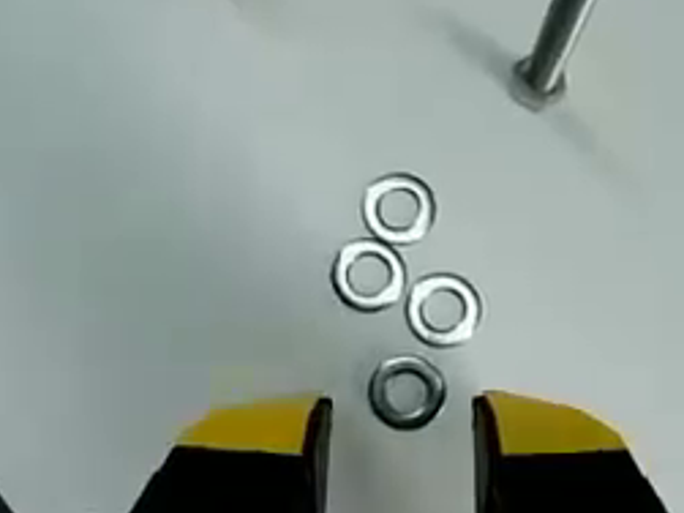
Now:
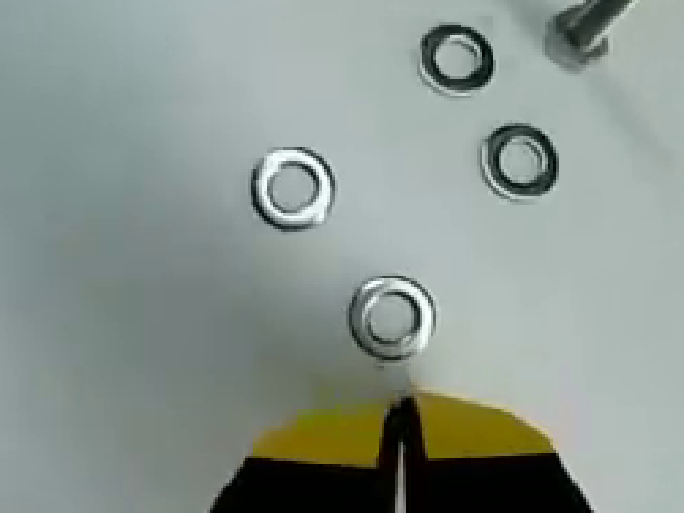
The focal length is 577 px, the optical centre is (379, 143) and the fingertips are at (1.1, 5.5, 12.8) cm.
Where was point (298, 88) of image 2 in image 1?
[298, 151]
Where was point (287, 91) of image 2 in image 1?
[289, 154]
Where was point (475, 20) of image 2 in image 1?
[446, 76]
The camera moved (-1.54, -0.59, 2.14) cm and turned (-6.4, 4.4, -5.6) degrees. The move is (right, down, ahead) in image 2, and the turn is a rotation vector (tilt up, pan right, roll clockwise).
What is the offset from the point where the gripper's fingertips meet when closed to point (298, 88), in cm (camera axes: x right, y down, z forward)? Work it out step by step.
Match in image 1: (298, 151)
Lens distortion: small
With the camera's turn undone = (298, 151) rotated by (6.4, -4.4, 5.6) degrees = (254, 76)
Disparity in x = 254 - 298 = -44 px
Pixels from centre = 254 - 379 = -125 px
Depth = (focal length * move right - pixels from centre * move ahead) / disparity = (577 * (-1.54) - (-125) * 2.14) / (-44) = (-888.58 - (-267.5)) / (-44) = -621.08 / (-44) = 14.1 cm
Right of the camera = (x - centre x) * depth / focal length = (298 - 379) * 14.1 / 577 = -2.0 cm
Down from the camera = (y - centre y) * depth / focal length = (88 - 143) * 14.1 / 577 = -1.3 cm
From the fingertips = (right, down, depth) - fingertips = (-2.0, -1.3, 14.1) - (1.1, 5.5, 12.8) = (-3.1, -6.8, 1.3) cm
If I closed now, would that point be between the fingertips? no
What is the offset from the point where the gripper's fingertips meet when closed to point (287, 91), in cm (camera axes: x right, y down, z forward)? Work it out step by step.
Match in image 1: (289, 154)
Lens distortion: small
With the camera's turn undone = (289, 154) rotated by (6.4, -4.4, 5.6) degrees = (245, 78)
Disparity in x = 245 - 287 = -42 px
Pixels from centre = 245 - 379 = -134 px
Depth = (focal length * move right - pixels from centre * move ahead) / disparity = (577 * (-1.54) - (-134) * 2.14) / (-42) = (-888.58 - (-286.76)) / (-42) = -601.82 / (-42) = 14.3 cm
Right of the camera = (x - centre x) * depth / focal length = (287 - 379) * 14.3 / 577 = -2.3 cm
Down from the camera = (y - centre y) * depth / focal length = (91 - 143) * 14.3 / 577 = -1.3 cm
From the fingertips = (right, down, depth) - fingertips = (-2.3, -1.3, 14.3) - (1.1, 5.5, 12.8) = (-3.4, -6.8, 1.5) cm
If I closed now, would that point be between the fingertips? no
